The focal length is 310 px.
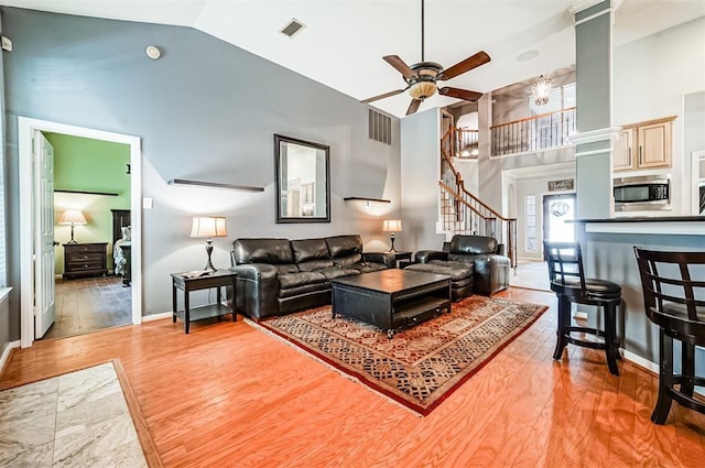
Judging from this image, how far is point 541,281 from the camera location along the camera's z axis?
579 cm

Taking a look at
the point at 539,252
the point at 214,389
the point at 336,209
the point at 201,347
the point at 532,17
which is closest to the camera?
the point at 214,389

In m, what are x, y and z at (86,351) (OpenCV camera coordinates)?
(-2.45, 1.09, 2.81)

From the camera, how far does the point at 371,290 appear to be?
10.1 feet

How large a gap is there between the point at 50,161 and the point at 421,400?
460 centimetres

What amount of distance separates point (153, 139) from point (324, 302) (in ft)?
9.47

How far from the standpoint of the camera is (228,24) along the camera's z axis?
3807 mm

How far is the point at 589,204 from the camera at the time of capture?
9.82ft

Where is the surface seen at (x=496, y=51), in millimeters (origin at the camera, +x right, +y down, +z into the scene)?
(1984, -2524, 4219)

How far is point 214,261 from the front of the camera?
4.16 meters

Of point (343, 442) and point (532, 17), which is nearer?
point (343, 442)

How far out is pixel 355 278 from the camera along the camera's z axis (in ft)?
12.2

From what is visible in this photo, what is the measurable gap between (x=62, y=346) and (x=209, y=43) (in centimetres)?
387

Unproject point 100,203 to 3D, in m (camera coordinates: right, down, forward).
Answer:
(-5.80, -0.71, 7.04)

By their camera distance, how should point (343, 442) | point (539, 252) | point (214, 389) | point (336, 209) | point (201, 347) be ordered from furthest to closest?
point (539, 252), point (336, 209), point (201, 347), point (214, 389), point (343, 442)

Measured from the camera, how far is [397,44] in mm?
4148

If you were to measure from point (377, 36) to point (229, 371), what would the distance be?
13.7ft

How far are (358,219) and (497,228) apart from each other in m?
3.29

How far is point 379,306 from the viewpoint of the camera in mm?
3031

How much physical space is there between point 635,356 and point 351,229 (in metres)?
4.30

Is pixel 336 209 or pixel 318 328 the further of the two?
pixel 336 209

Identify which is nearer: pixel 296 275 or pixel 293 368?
pixel 293 368

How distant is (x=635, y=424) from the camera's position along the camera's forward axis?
172cm
